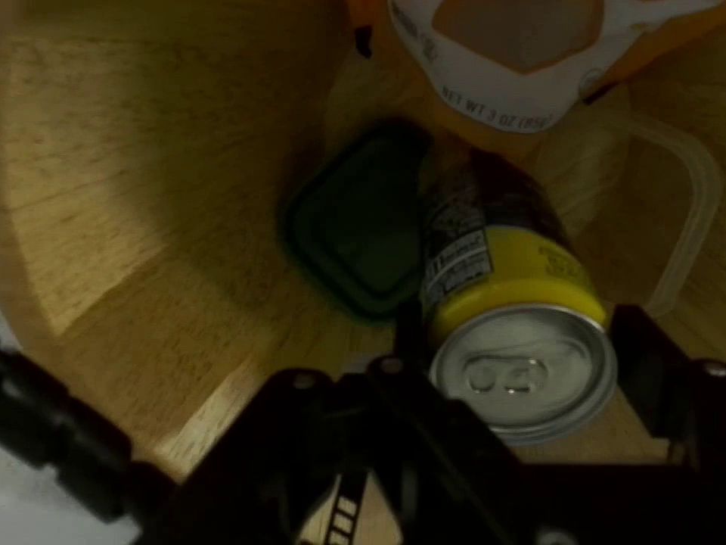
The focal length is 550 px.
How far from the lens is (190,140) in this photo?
0.21 m

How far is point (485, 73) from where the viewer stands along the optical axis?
18.3cm

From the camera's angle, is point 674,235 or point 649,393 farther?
point 674,235

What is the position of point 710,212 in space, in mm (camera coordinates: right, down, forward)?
(151, -26, 228)

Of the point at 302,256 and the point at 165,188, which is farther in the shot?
the point at 302,256

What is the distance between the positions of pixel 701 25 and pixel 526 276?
13.6 centimetres

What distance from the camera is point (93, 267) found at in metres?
0.20

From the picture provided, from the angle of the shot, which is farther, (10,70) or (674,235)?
(674,235)

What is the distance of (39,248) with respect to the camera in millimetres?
178

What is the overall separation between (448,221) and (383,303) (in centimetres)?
10.4

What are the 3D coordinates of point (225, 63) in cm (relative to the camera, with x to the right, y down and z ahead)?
(-4.9, -7.6, 20.7)

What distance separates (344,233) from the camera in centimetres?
26.7

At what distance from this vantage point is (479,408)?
155mm

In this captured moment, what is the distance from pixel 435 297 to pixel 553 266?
0.03m

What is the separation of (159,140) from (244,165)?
0.170 ft

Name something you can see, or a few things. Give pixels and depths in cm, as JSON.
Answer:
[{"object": "yellow can", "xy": [520, 264], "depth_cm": 14.7}, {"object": "dark green lid", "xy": [358, 220], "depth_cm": 26.4}, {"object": "wooden bowl", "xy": [85, 197], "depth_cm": 18.5}]

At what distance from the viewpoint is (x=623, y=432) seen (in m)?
0.25

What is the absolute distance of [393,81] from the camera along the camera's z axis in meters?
0.27
